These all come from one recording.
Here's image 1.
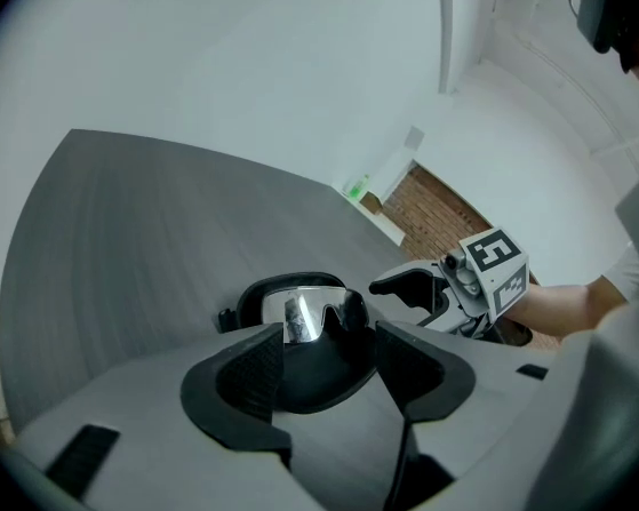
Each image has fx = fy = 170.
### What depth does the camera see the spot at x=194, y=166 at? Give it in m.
0.300

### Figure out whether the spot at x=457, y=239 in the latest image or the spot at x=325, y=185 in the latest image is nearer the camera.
spot at x=325, y=185 in the latest image

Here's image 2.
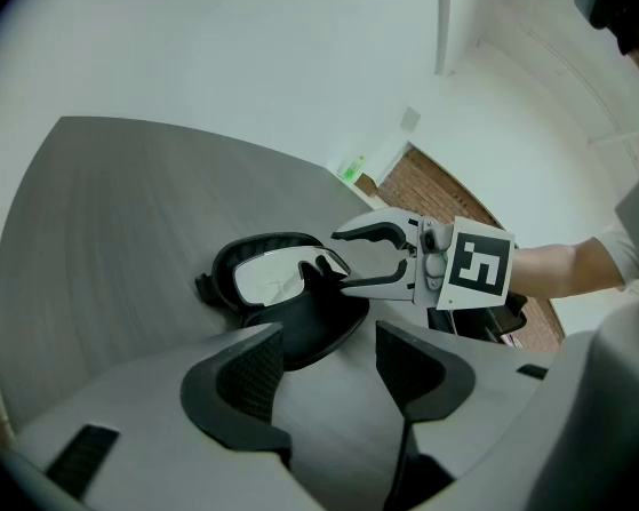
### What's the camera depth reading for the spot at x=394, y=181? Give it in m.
1.702

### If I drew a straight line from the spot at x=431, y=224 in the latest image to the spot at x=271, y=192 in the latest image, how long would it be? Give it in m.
0.313

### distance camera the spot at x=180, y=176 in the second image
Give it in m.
0.210

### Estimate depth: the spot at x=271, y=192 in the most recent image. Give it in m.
0.353

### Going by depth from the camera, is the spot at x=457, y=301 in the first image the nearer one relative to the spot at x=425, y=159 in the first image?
yes

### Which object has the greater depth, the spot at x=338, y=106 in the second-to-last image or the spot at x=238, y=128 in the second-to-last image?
spot at x=338, y=106 in the second-to-last image

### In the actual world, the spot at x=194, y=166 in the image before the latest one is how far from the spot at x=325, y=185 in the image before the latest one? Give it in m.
0.780

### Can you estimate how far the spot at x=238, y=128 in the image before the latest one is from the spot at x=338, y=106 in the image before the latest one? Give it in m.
0.457

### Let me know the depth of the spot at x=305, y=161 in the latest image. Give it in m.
0.819

